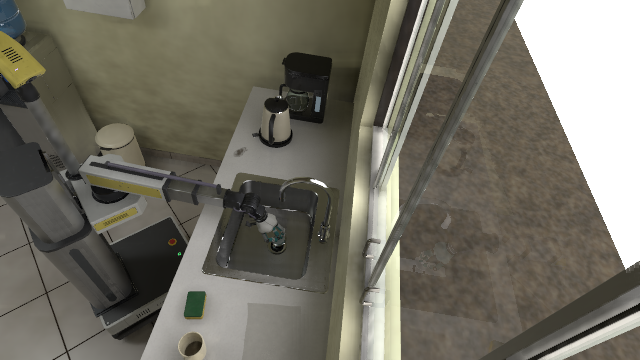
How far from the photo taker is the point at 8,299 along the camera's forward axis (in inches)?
86.00

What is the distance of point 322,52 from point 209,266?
132.7 cm

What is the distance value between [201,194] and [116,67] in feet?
4.729

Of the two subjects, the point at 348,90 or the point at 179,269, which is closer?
the point at 179,269

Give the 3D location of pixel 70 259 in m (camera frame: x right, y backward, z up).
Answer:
(-1.052, -1.563, -0.335)

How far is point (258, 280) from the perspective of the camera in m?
1.461

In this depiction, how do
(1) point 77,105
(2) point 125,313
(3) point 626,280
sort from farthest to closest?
1. (1) point 77,105
2. (2) point 125,313
3. (3) point 626,280

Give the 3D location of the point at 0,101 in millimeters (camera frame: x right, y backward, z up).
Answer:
(-1954, -2268, 480)

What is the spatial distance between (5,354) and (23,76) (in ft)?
5.507

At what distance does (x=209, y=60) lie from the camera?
2.253 meters

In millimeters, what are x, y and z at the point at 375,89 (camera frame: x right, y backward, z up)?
(207, -1383, 338)

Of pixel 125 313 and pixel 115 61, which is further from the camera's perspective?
pixel 115 61

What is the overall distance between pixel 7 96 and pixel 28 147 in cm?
131.2

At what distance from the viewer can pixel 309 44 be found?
2.087 m

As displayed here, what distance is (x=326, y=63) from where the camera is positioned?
1921mm

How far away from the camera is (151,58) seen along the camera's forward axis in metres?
2.296

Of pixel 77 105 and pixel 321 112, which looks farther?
pixel 77 105

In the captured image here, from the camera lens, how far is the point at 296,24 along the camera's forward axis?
2.008 m

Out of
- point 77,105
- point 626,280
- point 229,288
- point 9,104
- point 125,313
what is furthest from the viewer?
point 77,105

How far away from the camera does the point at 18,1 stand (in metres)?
2.118

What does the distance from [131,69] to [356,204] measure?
1.910 metres

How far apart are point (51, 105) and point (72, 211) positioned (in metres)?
1.297

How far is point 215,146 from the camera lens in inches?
111.36
